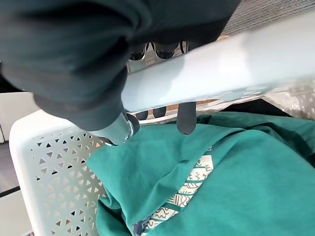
Give me the depth of point <69, 129>. Answer in a sentence.

The estimated depth of point <69, 129> from the camera is 12.7 centimeters.

Give me the depth of point <42, 227>. Answer in a sentence.

The estimated depth of point <42, 227> from the camera is 14.5 centimeters.

Give me the depth of point <79, 188>. Answer in a sentence.

The estimated depth of point <79, 188> from the camera is 18.8 centimeters.

Give me the depth of point <89, 123>. Answer in a sentence.

The estimated depth of point <89, 123> from the camera is 6.1 centimeters.

Give me the depth of point <284, 124>. Answer in a sentence.

The estimated depth of point <284, 124> from the camera is 18.1 centimeters.

Give me the depth of point <61, 46>. Answer in a sentence.

The estimated depth of point <61, 46> from the camera is 3.6 centimeters.

